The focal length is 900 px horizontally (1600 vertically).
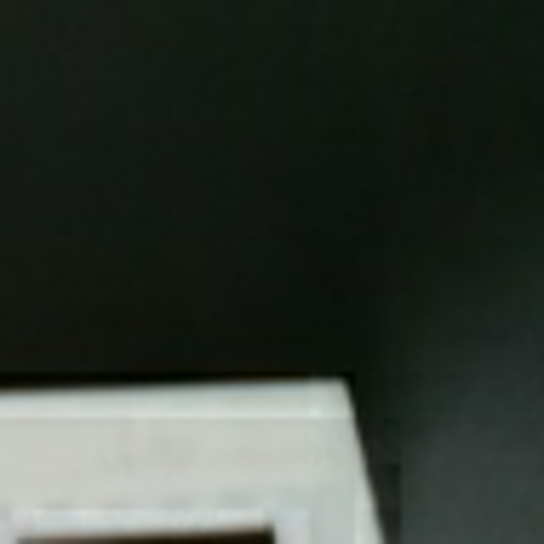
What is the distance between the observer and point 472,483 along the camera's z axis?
0.098m

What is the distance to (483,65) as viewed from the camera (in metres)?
0.092

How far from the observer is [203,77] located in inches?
3.54

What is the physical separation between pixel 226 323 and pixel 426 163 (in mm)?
22

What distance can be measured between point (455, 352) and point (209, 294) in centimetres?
2.6

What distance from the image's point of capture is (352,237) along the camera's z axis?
93mm

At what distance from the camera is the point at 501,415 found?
98 millimetres

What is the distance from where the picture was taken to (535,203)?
0.311 feet

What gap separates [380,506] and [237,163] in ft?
0.086

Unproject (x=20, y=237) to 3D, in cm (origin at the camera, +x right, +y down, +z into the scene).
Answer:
(-2.6, -0.2, 9.1)

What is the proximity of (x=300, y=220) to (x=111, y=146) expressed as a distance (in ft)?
0.064

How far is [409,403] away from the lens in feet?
0.317

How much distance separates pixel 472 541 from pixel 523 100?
27mm

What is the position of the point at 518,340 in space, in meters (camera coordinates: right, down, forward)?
(0.026, 0.004, 0.097)

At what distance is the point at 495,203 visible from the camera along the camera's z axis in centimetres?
9.4

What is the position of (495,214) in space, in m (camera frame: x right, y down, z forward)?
(0.023, -0.003, 0.094)

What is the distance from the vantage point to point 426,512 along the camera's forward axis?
9.8 cm
